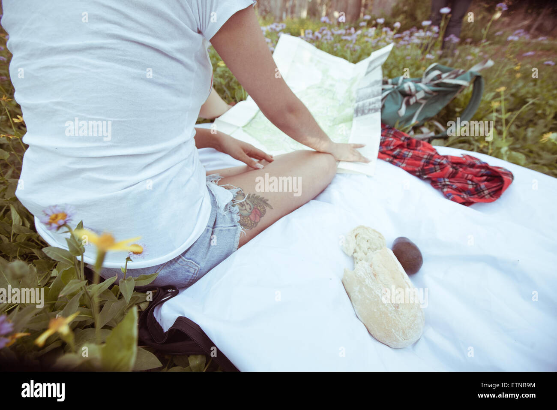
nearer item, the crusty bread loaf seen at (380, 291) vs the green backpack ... crusty bread loaf
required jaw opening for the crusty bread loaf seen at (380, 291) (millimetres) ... 109
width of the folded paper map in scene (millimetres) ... 582
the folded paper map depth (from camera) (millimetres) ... 1192
